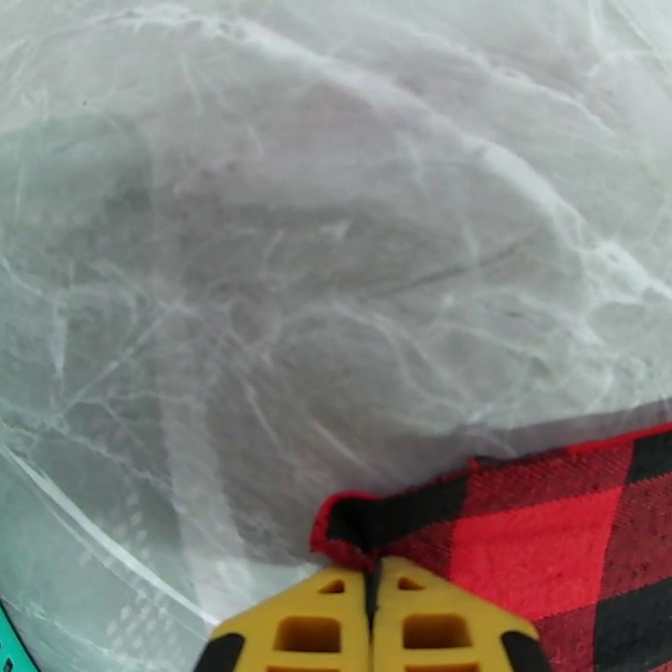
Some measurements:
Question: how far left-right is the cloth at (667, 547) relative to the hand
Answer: Right 7.4 cm.

